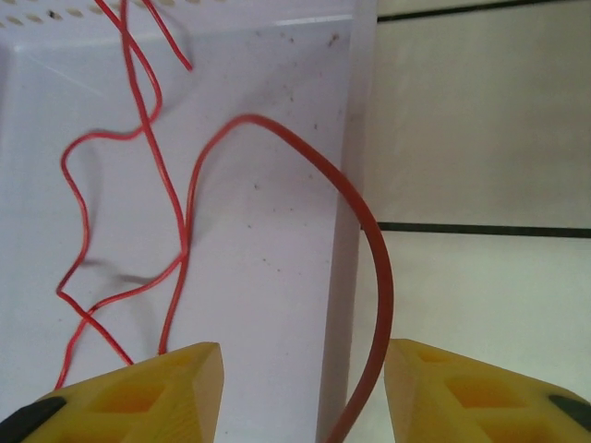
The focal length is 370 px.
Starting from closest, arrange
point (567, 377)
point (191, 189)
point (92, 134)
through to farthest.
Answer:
point (567, 377) → point (191, 189) → point (92, 134)

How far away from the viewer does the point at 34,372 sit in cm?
20.8

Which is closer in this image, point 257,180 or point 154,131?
point 257,180

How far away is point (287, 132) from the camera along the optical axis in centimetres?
17.3

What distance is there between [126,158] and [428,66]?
164 mm

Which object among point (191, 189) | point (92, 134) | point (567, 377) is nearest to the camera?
point (567, 377)

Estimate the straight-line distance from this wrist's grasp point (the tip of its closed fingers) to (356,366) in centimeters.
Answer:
7.5

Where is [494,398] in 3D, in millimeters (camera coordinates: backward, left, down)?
(-69, -38, 33)

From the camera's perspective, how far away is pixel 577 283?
14.0 cm

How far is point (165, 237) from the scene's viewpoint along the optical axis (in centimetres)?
19.1

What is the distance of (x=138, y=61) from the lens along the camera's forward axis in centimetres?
20.7

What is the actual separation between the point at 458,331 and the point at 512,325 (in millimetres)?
21

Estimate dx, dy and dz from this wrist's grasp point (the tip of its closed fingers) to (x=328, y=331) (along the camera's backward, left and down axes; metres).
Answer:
(-0.069, -0.013, 0.013)

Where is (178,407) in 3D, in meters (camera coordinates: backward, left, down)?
(-0.064, 0.021, 0.032)

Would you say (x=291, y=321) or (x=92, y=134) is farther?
(x=92, y=134)

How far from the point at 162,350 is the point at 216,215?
74 mm

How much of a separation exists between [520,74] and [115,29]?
20.7 centimetres

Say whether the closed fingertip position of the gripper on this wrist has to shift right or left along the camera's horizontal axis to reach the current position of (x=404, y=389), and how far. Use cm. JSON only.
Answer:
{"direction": "right", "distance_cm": 2.1}

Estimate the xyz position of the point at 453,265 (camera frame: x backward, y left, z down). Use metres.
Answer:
(-0.153, -0.067, 0.017)

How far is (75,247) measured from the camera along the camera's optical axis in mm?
208

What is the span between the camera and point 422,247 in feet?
0.52

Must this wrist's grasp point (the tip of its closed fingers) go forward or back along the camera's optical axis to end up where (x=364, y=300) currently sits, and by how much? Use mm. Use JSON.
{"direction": "forward", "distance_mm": 68}

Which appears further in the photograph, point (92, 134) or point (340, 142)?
point (92, 134)

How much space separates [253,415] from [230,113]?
0.15 metres

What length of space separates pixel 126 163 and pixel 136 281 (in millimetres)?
65

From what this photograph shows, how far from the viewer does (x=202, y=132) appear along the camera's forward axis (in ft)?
0.63

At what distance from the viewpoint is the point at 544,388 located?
0.213ft
